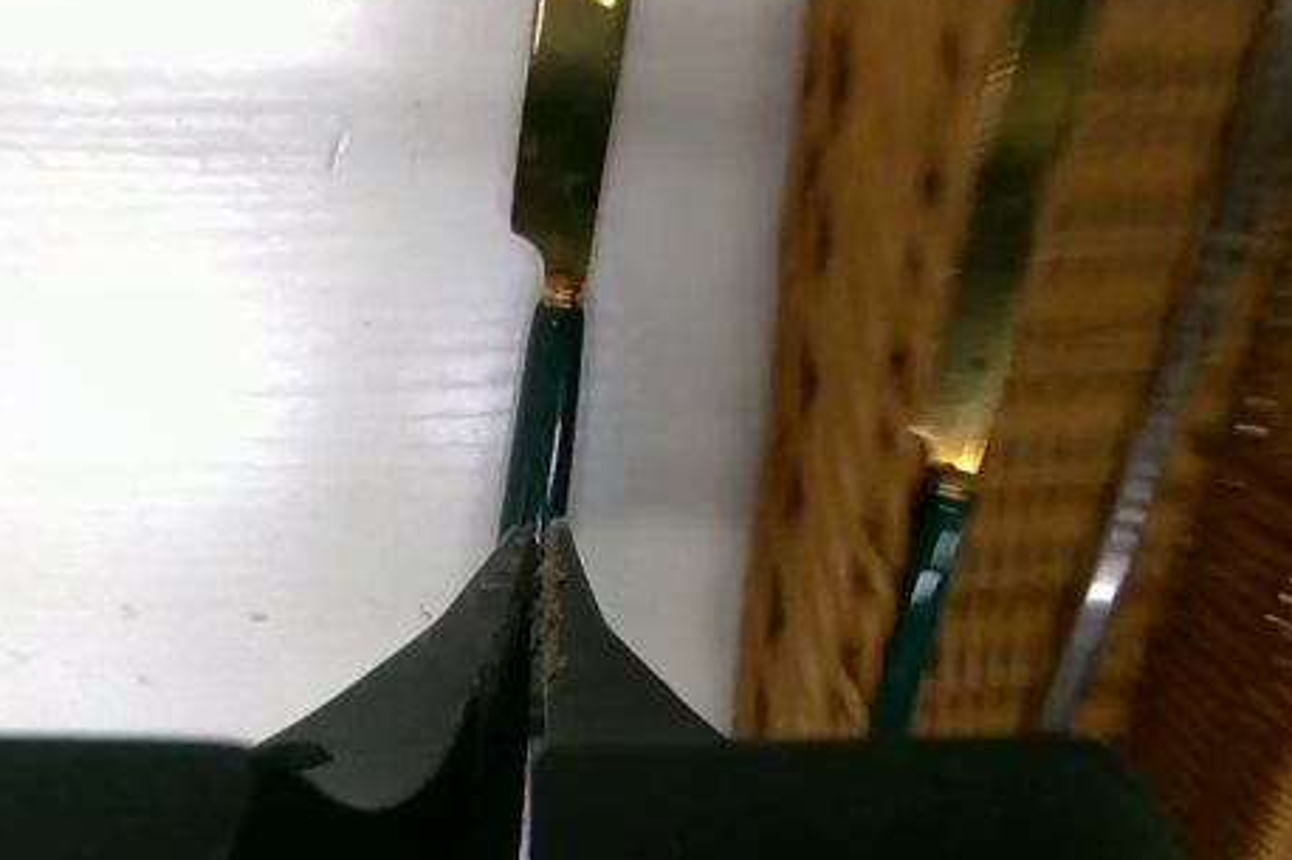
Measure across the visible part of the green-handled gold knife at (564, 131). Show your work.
True size ≈ 1.5 cm
Opposite edges: (523, 126), (607, 137)
Size in pixels = √((607 - 523)² + (137 - 126)²) = 85 px
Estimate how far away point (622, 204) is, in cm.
20.4
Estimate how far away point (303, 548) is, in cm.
23.0
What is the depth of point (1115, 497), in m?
0.235
